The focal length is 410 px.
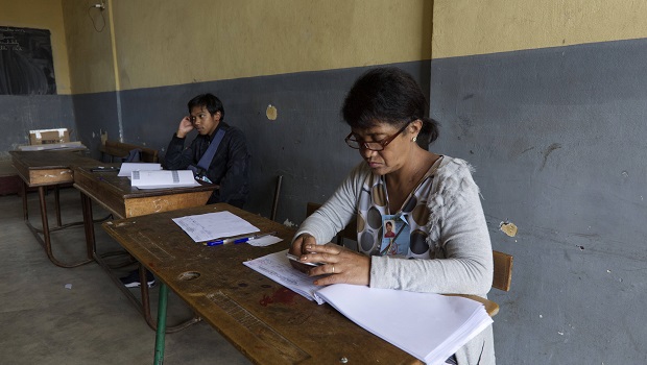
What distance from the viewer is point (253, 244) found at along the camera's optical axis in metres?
1.37

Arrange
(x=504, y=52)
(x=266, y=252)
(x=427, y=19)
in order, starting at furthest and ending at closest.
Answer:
(x=427, y=19) > (x=504, y=52) > (x=266, y=252)

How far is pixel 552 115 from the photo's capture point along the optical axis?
4.75ft

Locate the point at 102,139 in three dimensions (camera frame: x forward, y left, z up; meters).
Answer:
(6.06, 3.24, 0.63)

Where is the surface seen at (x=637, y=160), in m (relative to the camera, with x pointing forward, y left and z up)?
(1.29, -0.98, 0.07)

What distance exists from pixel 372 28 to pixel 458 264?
4.87 feet

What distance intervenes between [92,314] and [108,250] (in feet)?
4.08

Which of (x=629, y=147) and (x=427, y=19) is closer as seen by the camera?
(x=629, y=147)

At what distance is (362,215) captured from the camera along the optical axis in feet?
4.39

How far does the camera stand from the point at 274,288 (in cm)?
102

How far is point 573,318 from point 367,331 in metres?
1.10

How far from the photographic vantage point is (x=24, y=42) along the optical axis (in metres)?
6.51

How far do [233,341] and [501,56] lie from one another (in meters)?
1.36

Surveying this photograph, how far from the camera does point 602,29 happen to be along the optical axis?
1305 millimetres

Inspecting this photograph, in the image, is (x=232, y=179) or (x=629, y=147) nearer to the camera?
(x=629, y=147)

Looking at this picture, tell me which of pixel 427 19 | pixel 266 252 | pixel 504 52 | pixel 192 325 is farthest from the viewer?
pixel 192 325

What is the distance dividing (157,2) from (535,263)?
13.5 ft

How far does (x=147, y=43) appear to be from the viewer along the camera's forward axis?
4.47 metres

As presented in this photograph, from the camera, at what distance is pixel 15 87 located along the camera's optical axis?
6.51 metres

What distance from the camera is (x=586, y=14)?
1328mm

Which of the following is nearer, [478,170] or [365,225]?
[365,225]

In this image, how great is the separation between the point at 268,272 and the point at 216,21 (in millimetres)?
2714

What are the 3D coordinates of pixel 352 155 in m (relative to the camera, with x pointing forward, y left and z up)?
(2.31, -0.16, 0.15)
